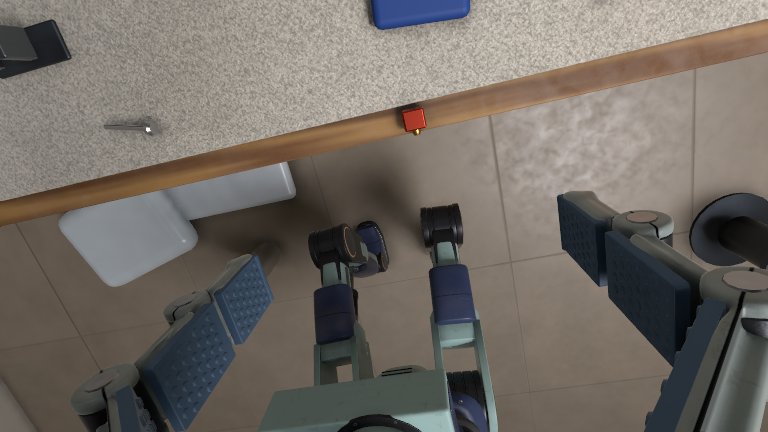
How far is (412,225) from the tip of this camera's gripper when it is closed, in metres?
1.23

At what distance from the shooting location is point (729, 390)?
70 mm

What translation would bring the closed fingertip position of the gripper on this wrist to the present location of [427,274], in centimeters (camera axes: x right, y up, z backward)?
(15.2, -20.0, -128.9)

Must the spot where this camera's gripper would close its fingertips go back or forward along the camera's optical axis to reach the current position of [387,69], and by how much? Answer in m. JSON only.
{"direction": "forward", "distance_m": 0.353}

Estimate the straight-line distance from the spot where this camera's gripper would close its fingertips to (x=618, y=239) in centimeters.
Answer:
8.1

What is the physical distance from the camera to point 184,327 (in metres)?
0.13

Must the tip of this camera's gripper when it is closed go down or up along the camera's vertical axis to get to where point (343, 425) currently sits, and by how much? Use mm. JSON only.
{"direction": "down", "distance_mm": 263}

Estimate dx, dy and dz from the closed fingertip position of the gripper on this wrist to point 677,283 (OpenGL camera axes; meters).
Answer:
(0.059, 0.001, 0.078)

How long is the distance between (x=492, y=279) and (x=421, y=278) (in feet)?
0.85

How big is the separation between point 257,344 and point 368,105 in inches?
54.13

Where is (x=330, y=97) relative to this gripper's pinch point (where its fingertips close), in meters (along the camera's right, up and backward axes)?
(-0.082, 0.179, -0.371)

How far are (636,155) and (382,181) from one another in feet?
2.69

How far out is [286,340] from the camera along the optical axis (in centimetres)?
160.8

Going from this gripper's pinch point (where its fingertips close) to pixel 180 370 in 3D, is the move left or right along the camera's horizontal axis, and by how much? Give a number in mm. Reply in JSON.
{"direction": "left", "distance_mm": 71}

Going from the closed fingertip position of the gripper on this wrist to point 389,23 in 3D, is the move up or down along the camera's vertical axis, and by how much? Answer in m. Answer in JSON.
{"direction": "up", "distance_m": 0.253}

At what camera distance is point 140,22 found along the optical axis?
0.53 metres

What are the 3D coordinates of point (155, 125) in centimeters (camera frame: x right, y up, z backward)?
(-32.6, 12.9, -56.3)

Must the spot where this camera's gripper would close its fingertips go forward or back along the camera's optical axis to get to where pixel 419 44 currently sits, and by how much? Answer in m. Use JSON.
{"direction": "forward", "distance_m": 0.340}

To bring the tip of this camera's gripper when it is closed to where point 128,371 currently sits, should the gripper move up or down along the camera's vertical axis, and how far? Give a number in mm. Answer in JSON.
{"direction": "down", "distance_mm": 27}

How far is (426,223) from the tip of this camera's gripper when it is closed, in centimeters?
74.2
